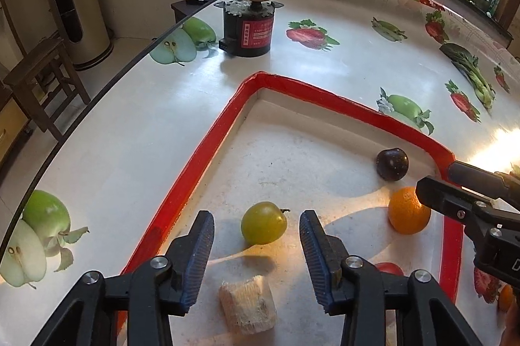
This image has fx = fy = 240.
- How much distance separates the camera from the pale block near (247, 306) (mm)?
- approx. 103 mm
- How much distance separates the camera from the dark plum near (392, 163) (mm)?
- approx. 166 mm
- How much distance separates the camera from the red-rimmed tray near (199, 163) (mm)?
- approx. 152 mm
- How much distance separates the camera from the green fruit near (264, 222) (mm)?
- approx. 134 mm
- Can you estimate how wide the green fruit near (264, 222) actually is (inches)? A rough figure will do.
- approx. 1 in
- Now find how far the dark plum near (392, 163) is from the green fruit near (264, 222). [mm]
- approx. 111 mm
